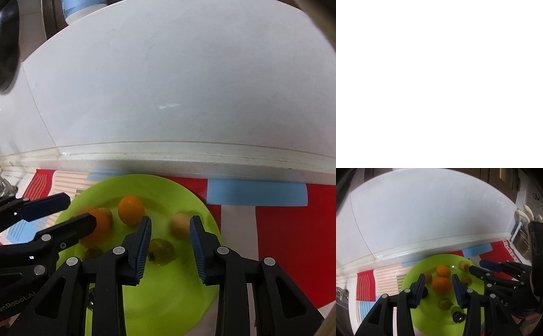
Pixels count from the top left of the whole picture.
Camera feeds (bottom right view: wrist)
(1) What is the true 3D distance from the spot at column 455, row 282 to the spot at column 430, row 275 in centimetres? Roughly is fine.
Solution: ~9 cm
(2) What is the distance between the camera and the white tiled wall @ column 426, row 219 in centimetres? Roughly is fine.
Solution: ~16 cm
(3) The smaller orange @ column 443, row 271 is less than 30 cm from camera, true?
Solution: yep
